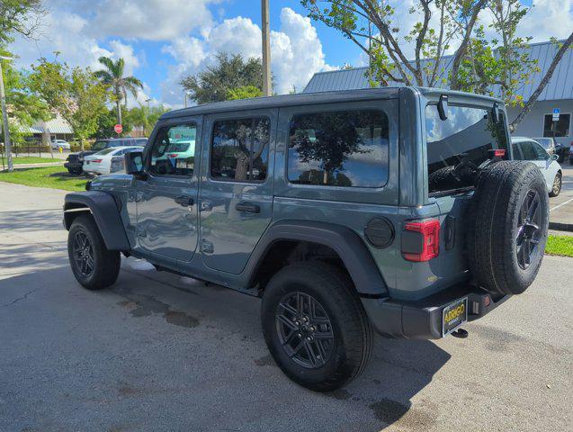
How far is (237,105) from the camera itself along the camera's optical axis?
360 cm

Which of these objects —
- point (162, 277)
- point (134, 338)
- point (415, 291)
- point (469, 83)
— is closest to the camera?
point (415, 291)

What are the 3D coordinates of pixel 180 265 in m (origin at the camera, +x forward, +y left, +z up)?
(4.15, 0.96, -0.44)

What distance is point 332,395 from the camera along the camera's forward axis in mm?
3080

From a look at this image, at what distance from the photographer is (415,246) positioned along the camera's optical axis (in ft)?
8.47

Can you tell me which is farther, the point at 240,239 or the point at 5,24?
the point at 5,24

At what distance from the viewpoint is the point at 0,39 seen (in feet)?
85.7

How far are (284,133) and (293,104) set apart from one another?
0.21 metres

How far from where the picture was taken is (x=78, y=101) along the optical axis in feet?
92.5

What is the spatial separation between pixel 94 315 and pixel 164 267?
867mm

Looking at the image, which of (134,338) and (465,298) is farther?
(134,338)

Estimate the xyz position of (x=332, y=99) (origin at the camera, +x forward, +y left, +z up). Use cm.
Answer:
(298, -30, 76)

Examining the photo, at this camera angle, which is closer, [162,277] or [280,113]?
[280,113]

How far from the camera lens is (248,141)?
11.6ft

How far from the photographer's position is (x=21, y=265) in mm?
6418

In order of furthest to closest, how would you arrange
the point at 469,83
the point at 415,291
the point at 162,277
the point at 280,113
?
the point at 469,83
the point at 162,277
the point at 280,113
the point at 415,291

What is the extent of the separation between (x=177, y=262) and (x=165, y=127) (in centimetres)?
129

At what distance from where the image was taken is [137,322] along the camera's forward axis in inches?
172

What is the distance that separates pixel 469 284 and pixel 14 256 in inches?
261

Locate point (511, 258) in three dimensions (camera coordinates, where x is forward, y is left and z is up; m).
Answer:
(2.78, -1.36, -0.26)

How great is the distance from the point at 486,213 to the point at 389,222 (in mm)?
627

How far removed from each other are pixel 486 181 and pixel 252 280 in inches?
70.0

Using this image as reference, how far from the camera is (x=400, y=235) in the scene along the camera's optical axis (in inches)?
103
